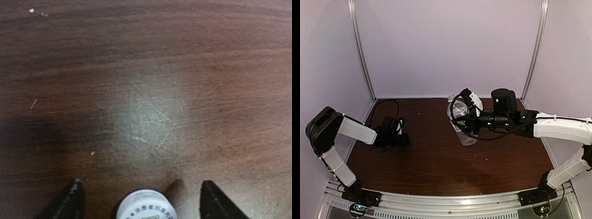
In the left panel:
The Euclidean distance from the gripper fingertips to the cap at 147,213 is 11 millimetres.
